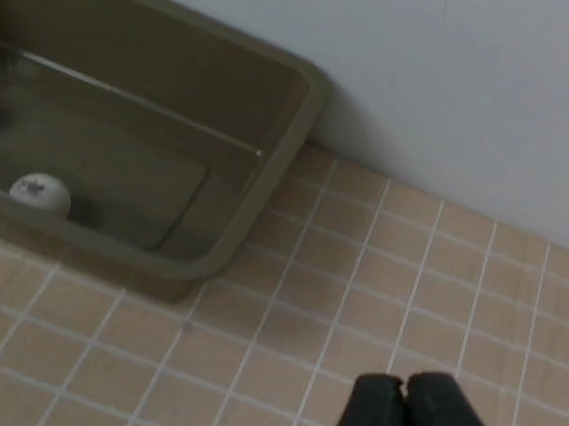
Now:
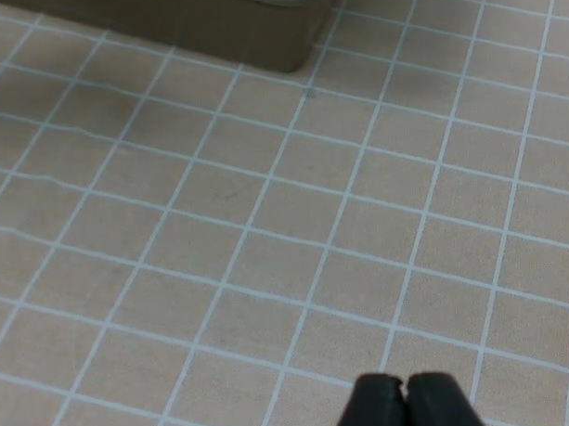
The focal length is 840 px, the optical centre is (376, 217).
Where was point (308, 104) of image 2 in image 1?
[184, 339]
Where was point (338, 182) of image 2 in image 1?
out of view
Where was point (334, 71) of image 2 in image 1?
[215, 305]
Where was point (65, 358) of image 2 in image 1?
out of view
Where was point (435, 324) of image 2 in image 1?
out of view
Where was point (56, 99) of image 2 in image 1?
out of view
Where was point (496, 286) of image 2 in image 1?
out of view
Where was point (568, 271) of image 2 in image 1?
out of view
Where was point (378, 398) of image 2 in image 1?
on the gripper
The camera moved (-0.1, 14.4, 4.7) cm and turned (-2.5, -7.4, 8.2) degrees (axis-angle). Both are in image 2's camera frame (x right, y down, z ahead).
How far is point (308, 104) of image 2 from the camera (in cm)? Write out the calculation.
In image 1: (184, 339)
Lens distortion: small
With the camera's turn undone = (184, 339) rotated by (2.5, 7.4, -8.2) degrees = (312, 318)
Disparity in y = 318 - 104 = 214 px
Pixels from centre = 318 - 217 = 101 px
Depth = (focal length * move down - pixels from centre * move ahead) / disparity = (840 * 14.4 - 101 * 4.7) / 214 = (12096 - 474.7) / 214 = 11621.3 / 214 = 54.3 cm
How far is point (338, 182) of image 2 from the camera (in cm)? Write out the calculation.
In image 1: out of view, so can't triangulate
Depth by eye ~ 50.7 cm
